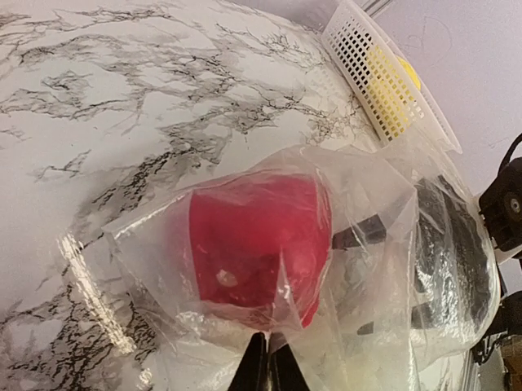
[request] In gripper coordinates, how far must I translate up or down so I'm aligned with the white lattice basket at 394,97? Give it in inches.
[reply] Up 3.0 in.
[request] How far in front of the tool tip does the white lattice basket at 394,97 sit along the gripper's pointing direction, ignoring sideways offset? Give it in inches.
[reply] 13.5 in.
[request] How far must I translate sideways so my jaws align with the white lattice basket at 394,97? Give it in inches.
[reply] Right 7.7 in.
